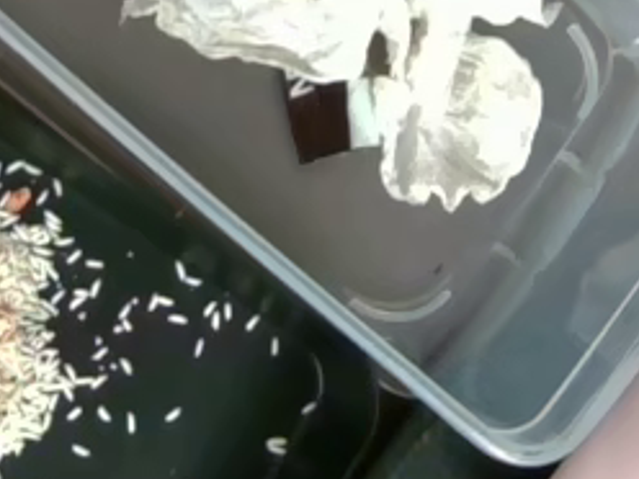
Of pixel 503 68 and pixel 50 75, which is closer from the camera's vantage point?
pixel 50 75

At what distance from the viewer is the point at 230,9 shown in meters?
0.276

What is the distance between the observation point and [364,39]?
27.0 cm

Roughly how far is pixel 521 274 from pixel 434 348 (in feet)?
0.150

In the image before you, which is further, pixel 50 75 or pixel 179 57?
pixel 179 57

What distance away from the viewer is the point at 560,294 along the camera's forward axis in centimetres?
28.3

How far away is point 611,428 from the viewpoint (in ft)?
0.924

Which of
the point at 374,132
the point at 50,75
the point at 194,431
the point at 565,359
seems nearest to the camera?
the point at 50,75

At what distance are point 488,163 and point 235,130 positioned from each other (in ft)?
0.309

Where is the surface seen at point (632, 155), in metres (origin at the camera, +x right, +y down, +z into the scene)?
(0.121, -0.032, 0.320)

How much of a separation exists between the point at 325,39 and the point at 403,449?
150mm

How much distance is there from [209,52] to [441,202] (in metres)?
0.105

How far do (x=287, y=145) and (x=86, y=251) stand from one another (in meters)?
0.082

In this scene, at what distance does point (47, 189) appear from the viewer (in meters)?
0.294

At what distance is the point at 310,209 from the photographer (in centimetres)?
31.3

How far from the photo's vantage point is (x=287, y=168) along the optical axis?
1.023ft

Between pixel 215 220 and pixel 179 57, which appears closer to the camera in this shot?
pixel 215 220

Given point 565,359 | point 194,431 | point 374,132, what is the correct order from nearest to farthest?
point 565,359, point 374,132, point 194,431

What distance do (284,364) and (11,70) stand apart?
0.472 feet

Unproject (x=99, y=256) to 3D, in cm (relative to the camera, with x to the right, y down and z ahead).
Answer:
(-7.8, 0.6, 29.8)

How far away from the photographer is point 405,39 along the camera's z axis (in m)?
0.276

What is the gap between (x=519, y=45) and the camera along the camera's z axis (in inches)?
13.10

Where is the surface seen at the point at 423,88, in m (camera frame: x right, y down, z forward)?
(0.036, -0.053, 0.288)
